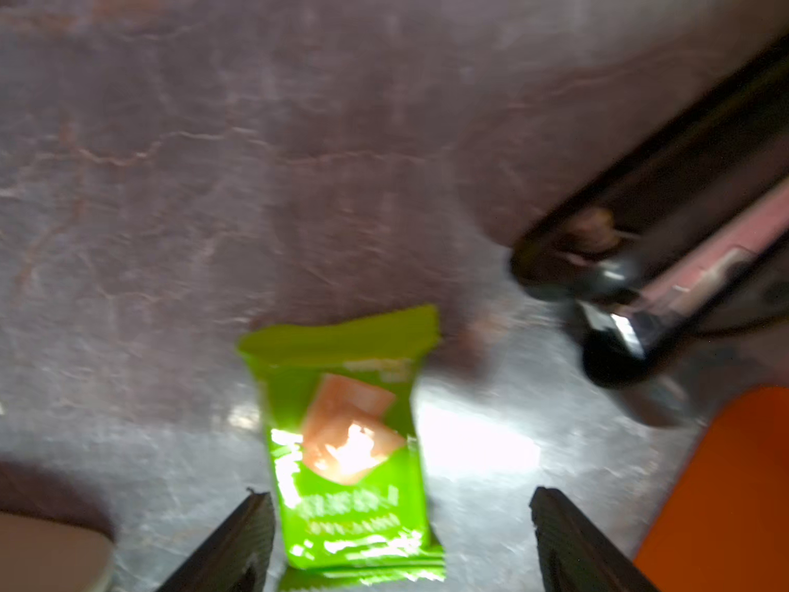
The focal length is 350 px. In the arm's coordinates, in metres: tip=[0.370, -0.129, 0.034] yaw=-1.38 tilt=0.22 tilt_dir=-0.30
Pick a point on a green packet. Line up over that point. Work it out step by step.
Green packet: at (333, 375)
Spot straight below the gripper: (402, 487)
Offset right in the picture ≈ -0.018 m
Offset up in the picture ≈ 0.035 m
Picture right, in the arm's axes = (cos(yaw), sin(yaw)) = (cos(-1.38), sin(-1.38)) = (0.190, -0.982)
Picture up, in the arm's axes = (-sin(yaw), cos(yaw)) = (0.982, 0.190)
Move = offset right · picture right + offset up · picture up = -0.018 · (0.190, -0.982) + 0.035 · (0.982, 0.190) = (0.031, 0.024) m
Goal = tip + move = (0.370, -0.129) + (0.031, 0.024) = (0.401, -0.105) m
Distance to move = √(0.031² + 0.024²) = 0.039 m
Lined up before the move (within 0.02 m)? 0.039 ≥ 0.02, so no
